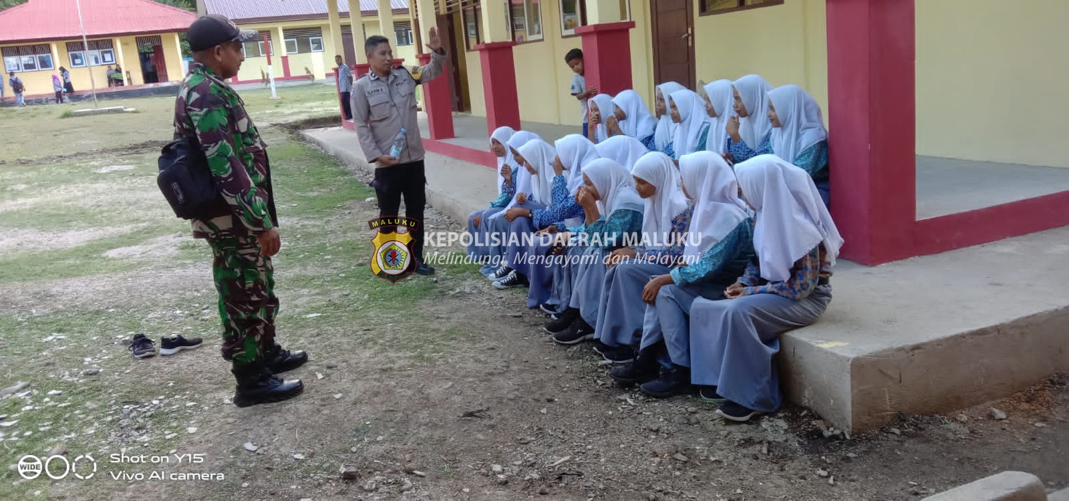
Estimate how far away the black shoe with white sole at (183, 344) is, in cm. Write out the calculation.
Endpoints: (159, 347), (202, 339)
Real size ≈ 25.8 cm
Size in the image = √((202 − 159)² + (347 − 339)²) = 44 px
Focal length ≈ 800 px
Distance from the camera = focal length × real size / size in the image = 800 × 25.8 / 44 = 469.1 cm
